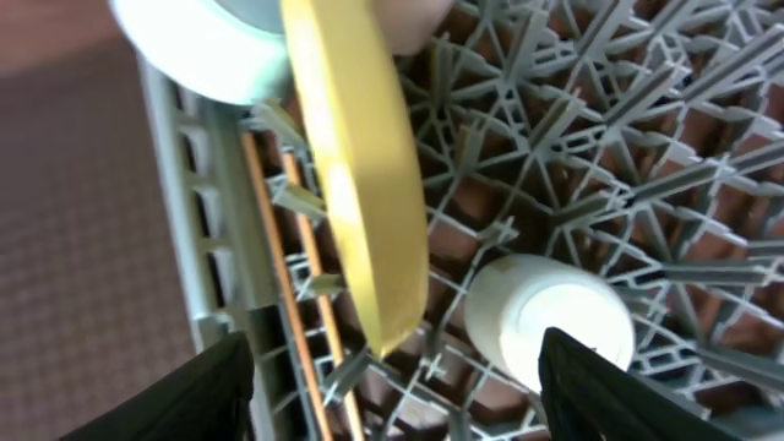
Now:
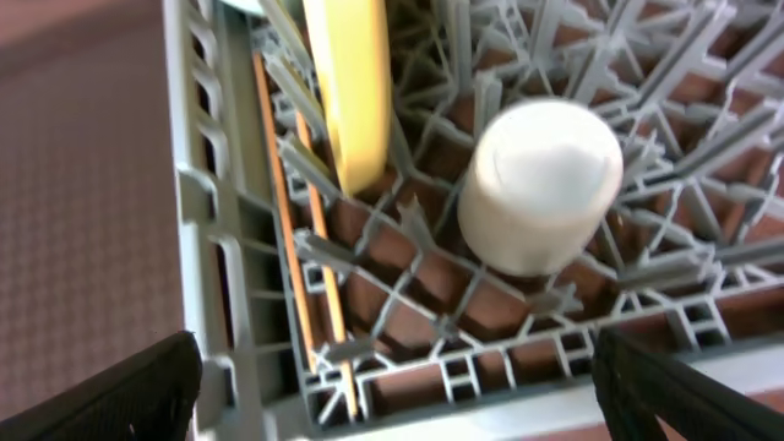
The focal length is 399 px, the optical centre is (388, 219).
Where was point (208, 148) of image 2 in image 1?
[215, 272]
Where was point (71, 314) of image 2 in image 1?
[71, 407]
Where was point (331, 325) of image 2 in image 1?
[345, 414]
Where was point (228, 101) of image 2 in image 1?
[227, 205]
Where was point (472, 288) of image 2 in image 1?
[480, 384]
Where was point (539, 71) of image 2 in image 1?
[538, 163]
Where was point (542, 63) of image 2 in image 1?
[541, 154]
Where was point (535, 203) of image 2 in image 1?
hidden
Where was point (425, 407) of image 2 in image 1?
out of view
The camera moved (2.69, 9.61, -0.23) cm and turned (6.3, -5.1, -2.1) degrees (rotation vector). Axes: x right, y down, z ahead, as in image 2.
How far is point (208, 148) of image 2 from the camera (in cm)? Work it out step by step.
Match in image 1: (215, 272)
Lens distortion: small
With the camera's turn undone = (215, 272) rotated by (-6.3, 5.1, 2.1) degrees = (250, 309)
Disparity in y = 309 − 148 = 161 px
Pixels from centre = 309 − 219 = 90 px
Depth = (focal length × move down − pixels from centre × move ahead) / disparity = (399 × 9.61 − 90 × (-0.23)) / 161 = (3834.39 − (-20.7)) / 161 = 3855.09 / 161 = 23.9 cm
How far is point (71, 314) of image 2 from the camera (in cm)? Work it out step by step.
Match in image 1: (71, 407)
Lens distortion: small
With the camera's turn undone = (71, 407) rotated by (-6.3, 5.1, 2.1) degrees = (102, 438)
Disparity in y = 438 − 314 = 124 px
Pixels from centre = 438 − 219 = 219 px
Depth = (focal length × move down − pixels from centre × move ahead) / disparity = (399 × 9.61 − 219 × (-0.23)) / 124 = (3834.39 − (-50.37)) / 124 = 3884.76 / 124 = 31.3 cm
